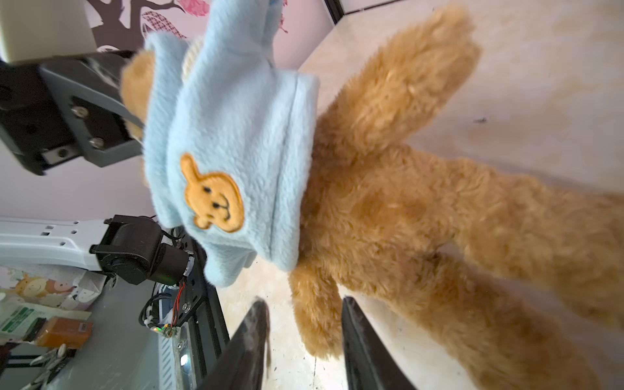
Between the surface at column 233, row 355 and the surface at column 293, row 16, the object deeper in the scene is the surface at column 293, row 16.
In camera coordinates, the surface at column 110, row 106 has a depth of 5.3 in.
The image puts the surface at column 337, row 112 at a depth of 4.1 in.
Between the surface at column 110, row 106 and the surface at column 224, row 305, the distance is 12.0 in.
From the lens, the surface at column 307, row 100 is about 3.6 in away.
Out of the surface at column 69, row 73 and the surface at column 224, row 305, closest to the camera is the surface at column 69, row 73.
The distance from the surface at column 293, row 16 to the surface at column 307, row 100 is 29.1 in.
